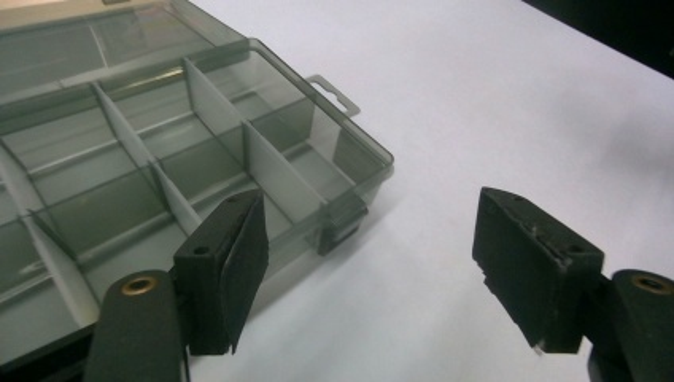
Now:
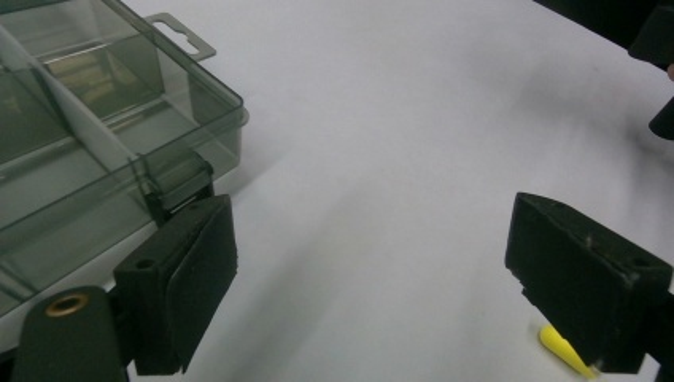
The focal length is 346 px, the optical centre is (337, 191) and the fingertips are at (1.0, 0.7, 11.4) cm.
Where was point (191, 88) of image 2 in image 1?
[340, 139]
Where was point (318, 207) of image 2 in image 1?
[436, 245]
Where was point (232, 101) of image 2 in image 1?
[384, 157]
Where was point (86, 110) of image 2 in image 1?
[284, 161]
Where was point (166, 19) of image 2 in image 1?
[319, 80]
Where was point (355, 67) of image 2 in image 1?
[457, 118]
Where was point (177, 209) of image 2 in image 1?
[340, 241]
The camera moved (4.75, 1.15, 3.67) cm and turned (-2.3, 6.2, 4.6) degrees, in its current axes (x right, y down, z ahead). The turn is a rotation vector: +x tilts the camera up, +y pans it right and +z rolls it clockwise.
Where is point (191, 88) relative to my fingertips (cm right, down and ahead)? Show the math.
In image 1: (340, 139)
Lens distortion: small
Corrected for the turn = (340, 139) rotated by (2.3, -6.2, -4.6) degrees = (298, 126)
Disparity in x = 298 − 191 = 107 px
Pixels from centre = 298 − 337 = -39 px
Depth = (focal length × move right − pixels from centre × move ahead) / disparity = (346 × 4.75 − (-39) × 3.67) / 107 = (1643.5 − (-143.13)) / 107 = 1786.63 / 107 = 16.7 cm
Right of the camera = (x − centre x) × depth / focal length = (191 − 337) × 16.7 / 346 = -7.0 cm
Down from the camera = (y − centre y) × depth / focal length = (88 − 191) × 16.7 / 346 = -5.0 cm
From the fingertips = (right, down, depth) − fingertips = (-7.0, -5.0, 16.7) − (1.0, 0.7, 11.4) = (-8.0, -5.7, 5.3) cm
Would the fingertips close on that exact spot? no
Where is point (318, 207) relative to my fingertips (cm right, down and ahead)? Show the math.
In image 1: (436, 245)
Lens distortion: small
Corrected for the turn = (436, 245) rotated by (2.3, -6.2, -4.6) degrees = (400, 223)
Disparity in x = 400 − 318 = 82 px
Pixels from centre = 400 − 337 = 63 px
Depth = (focal length × move right − pixels from centre × move ahead) / disparity = (346 × 4.75 − 63 × 3.67) / 82 = (1643.5 − 231.21) / 82 = 1412.29 / 82 = 17.2 cm
Right of the camera = (x − centre x) × depth / focal length = (318 − 337) × 17.2 / 346 = -0.9 cm
Down from the camera = (y − centre y) × depth / focal length = (207 − 191) × 17.2 / 346 = 0.8 cm
From the fingertips = (right, down, depth) − fingertips = (-0.9, 0.8, 17.2) − (1.0, 0.7, 11.4) = (-1.9, 0.1, 5.8) cm
Would the fingertips close on that exact spot? no
